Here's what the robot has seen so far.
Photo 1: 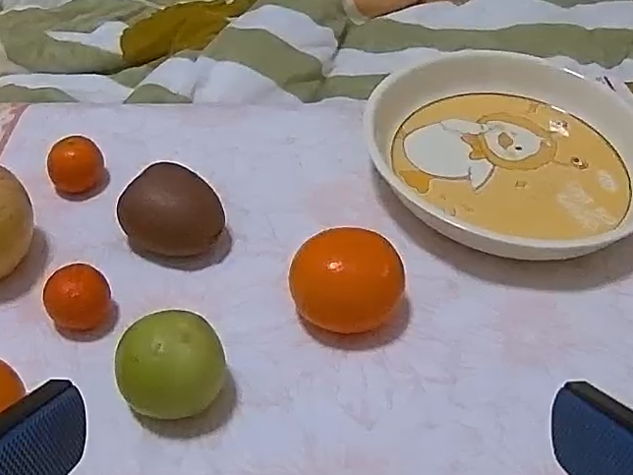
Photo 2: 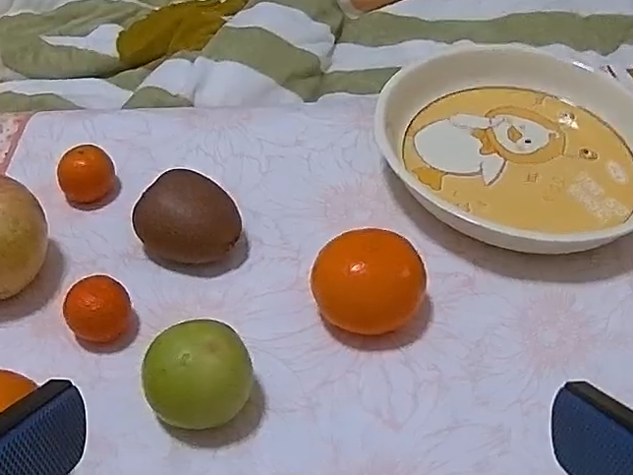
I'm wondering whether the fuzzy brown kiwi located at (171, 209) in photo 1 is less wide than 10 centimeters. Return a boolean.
True
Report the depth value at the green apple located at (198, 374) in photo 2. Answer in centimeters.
31.8
